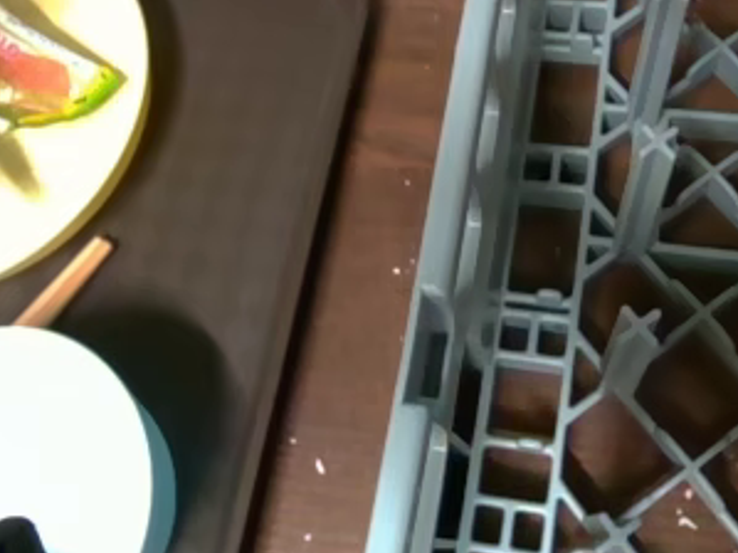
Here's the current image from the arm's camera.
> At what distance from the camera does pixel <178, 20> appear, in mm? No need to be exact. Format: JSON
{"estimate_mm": 380}
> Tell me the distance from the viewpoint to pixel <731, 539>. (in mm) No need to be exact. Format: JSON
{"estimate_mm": 262}
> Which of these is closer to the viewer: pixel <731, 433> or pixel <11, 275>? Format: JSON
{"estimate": "pixel <731, 433>"}
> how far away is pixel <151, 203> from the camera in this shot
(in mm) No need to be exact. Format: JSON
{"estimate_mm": 351}
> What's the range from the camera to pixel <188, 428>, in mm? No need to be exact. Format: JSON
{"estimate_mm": 315}
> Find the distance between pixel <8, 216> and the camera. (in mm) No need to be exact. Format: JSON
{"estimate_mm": 360}
